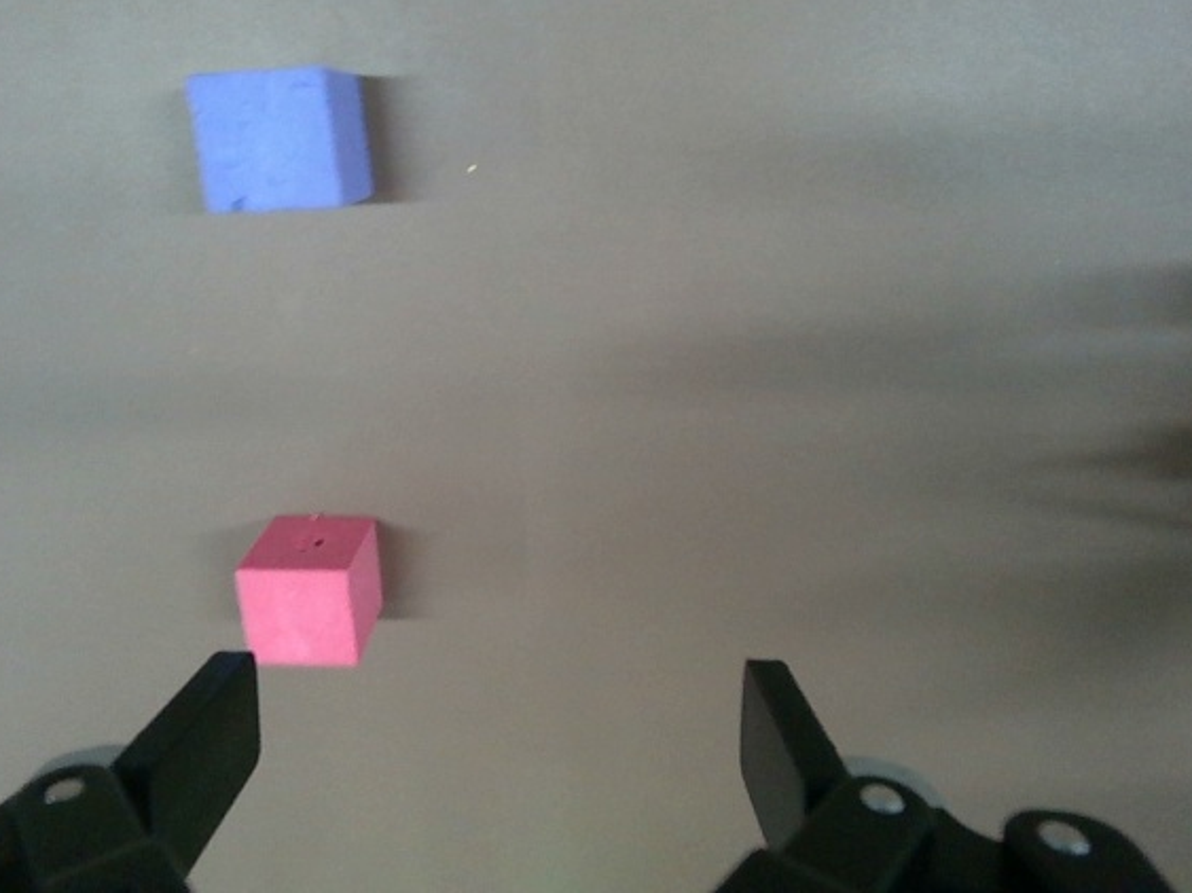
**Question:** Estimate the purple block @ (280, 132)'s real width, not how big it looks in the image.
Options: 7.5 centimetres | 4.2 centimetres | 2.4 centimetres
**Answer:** 7.5 centimetres

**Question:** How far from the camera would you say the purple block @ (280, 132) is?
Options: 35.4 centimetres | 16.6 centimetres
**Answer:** 35.4 centimetres

